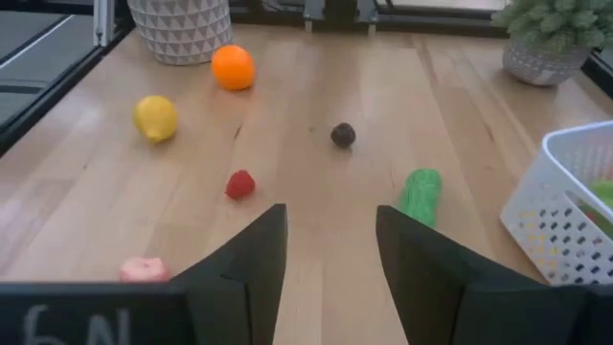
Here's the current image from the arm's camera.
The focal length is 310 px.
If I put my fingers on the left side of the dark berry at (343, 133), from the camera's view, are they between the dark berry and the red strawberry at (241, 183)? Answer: Yes.
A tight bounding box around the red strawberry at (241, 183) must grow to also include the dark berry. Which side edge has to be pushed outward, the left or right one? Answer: Right.
